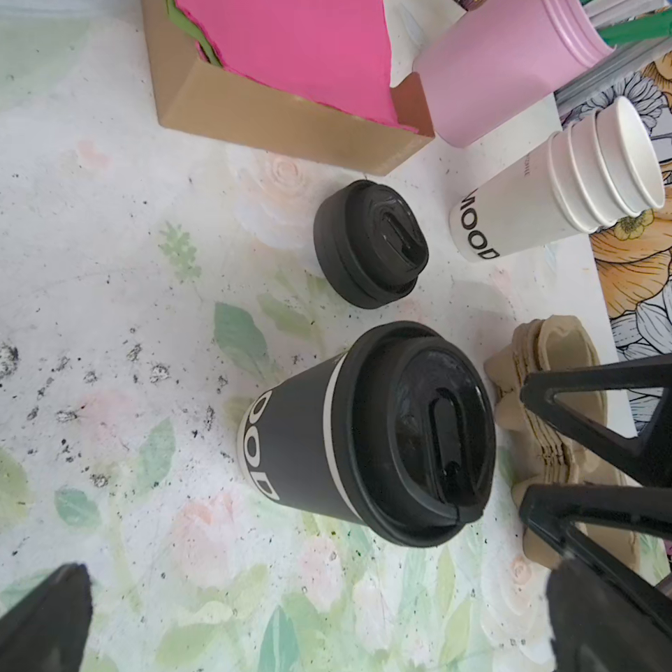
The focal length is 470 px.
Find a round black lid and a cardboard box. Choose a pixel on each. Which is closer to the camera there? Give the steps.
Round black lid: at (369, 236), depth ≈ 32.3 cm
Cardboard box: at (210, 102), depth ≈ 27.5 cm
Compare the depths: 27.5 < 32.3
Closer to the camera: cardboard box
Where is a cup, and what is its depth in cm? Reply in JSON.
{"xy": [369, 439], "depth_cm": 17.6}
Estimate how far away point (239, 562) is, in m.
0.252
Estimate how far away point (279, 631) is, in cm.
25.7
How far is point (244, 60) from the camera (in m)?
0.277
